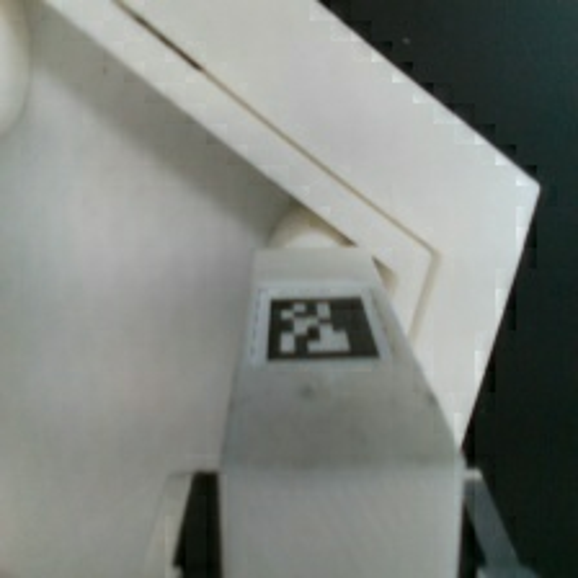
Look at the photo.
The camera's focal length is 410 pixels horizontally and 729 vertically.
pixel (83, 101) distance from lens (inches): 5.2
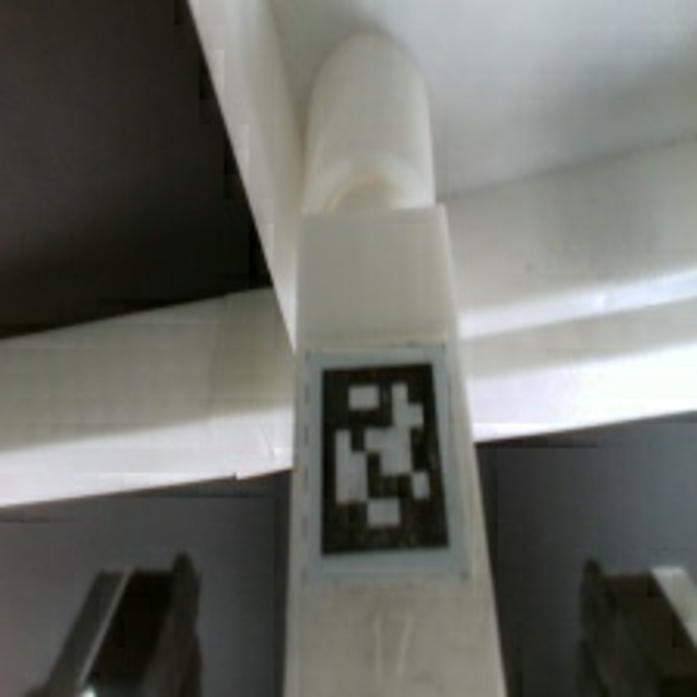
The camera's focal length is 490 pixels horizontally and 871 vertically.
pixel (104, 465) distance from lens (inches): 6.7
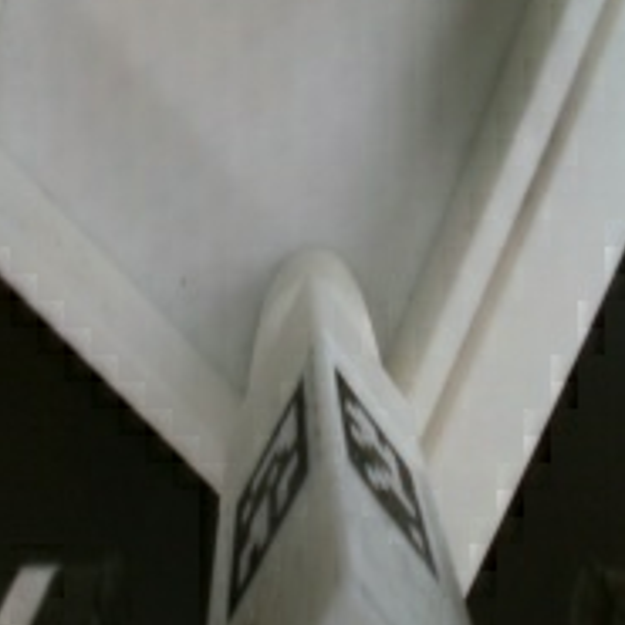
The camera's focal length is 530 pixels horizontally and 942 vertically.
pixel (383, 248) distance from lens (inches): 6.1
